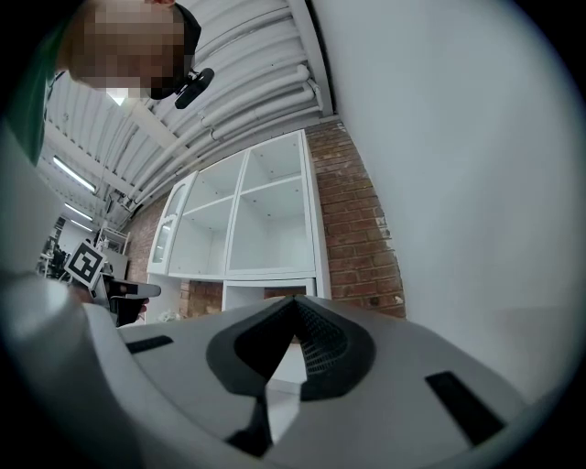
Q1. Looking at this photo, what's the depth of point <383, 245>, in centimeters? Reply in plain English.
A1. Point <383, 245> sits 57.3 cm from the camera.

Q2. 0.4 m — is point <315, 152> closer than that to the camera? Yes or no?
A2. No

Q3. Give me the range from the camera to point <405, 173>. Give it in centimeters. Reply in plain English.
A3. In this image, the depth of point <405, 173> is roughly 38.5 cm.

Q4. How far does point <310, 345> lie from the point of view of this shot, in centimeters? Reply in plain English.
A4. The camera sees point <310, 345> at a depth of 8.1 cm.

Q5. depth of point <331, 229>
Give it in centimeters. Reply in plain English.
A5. The range from the camera to point <331, 229> is 68.2 cm.

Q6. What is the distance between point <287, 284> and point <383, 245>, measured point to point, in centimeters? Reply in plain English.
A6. Taking depth into account, point <287, 284> and point <383, 245> are 49.0 cm apart.

